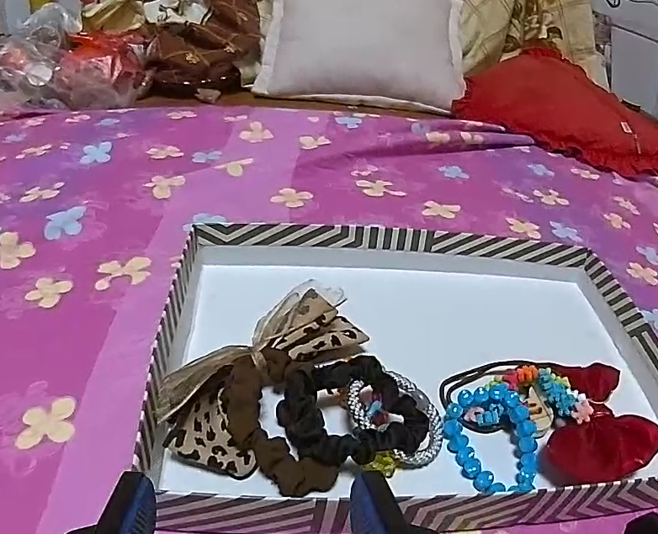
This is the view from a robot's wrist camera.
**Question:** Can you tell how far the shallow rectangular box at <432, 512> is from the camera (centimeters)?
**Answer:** Around 20.5 centimeters.

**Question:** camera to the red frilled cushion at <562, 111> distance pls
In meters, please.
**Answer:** Around 0.778 meters.

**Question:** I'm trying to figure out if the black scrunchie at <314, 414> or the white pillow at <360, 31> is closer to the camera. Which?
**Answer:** The black scrunchie.

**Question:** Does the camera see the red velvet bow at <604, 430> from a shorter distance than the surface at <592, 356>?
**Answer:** Yes.

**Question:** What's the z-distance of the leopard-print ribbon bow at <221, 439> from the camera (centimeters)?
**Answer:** Around 24.4 centimeters.

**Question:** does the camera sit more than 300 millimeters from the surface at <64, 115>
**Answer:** Yes.

